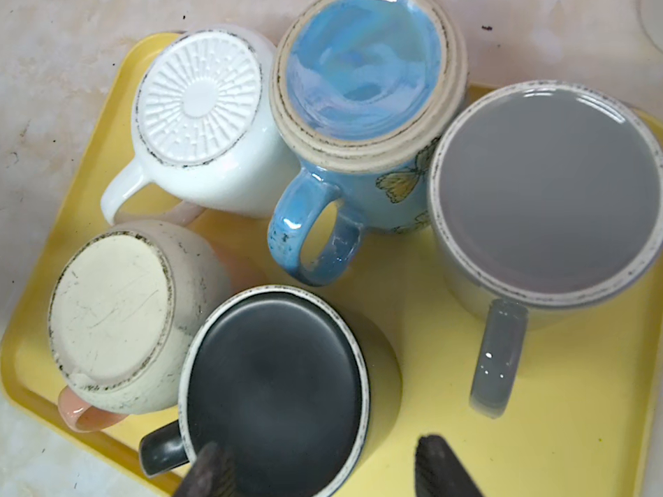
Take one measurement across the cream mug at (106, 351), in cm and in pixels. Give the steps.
True span ≈ 12.3 cm
Edge pixels: (61, 417), (192, 231)
Apparent span = √((192 - 61)² + (417 - 231)²) = 228 px
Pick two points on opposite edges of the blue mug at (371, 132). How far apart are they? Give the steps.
True span ≈ 6.4 cm
Edge pixels: (280, 131), (440, 134)
Apparent span = √((440 - 280)² + (134 - 131)²) = 160 px
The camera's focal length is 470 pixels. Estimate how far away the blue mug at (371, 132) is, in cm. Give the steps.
Depth = focal length · true span / apparent span = 470 · 6.4 / 160 = 18.8 cm
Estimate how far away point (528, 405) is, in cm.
23.9
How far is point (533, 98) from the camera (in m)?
0.167
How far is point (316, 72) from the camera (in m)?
0.197
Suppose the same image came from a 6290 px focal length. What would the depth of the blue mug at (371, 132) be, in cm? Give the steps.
Depth = focal length · true span / apparent span = 6290 · 6.4 / 160 = 251.6 cm
